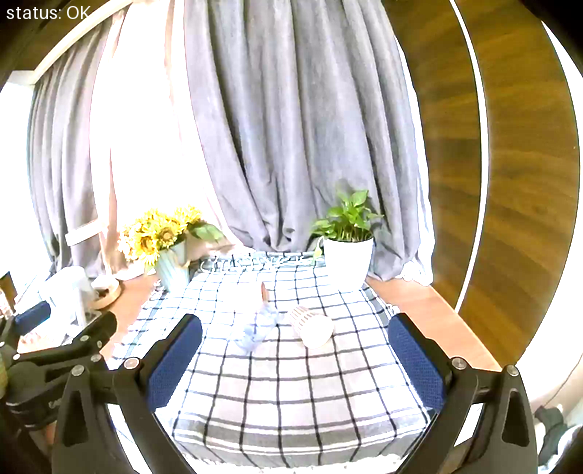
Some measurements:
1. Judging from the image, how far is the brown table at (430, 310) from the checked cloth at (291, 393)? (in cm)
41.8cm
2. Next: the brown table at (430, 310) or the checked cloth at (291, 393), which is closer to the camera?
the checked cloth
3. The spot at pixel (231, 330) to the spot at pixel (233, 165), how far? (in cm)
46.5cm
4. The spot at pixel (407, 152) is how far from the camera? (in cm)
51.8cm
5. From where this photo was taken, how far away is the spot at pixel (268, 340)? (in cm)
46.5cm
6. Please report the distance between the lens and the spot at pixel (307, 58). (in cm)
51.8cm
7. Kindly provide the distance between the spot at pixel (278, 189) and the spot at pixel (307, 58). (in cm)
46.1cm
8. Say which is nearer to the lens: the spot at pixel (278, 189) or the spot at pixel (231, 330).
the spot at pixel (231, 330)
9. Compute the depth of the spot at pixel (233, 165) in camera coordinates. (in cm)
62.6cm
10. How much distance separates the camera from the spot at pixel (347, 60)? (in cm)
48.6cm
